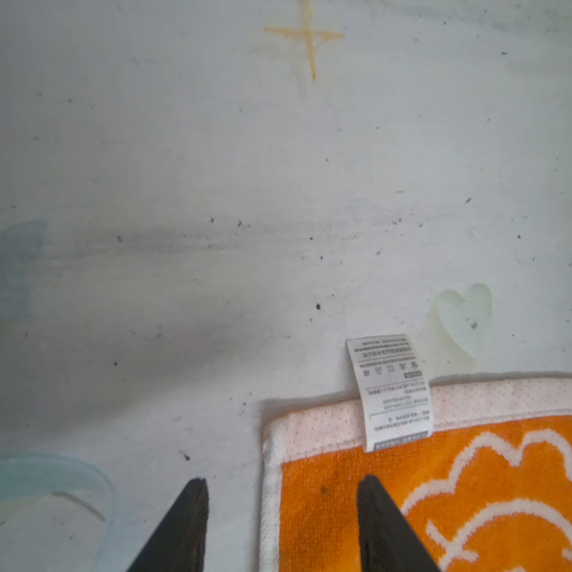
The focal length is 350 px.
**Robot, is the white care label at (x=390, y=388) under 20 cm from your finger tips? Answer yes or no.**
Yes

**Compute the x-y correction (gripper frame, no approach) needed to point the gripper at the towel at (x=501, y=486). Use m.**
Right: 0.106 m, down: 0.064 m

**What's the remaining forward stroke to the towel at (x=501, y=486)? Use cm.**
5.1 cm

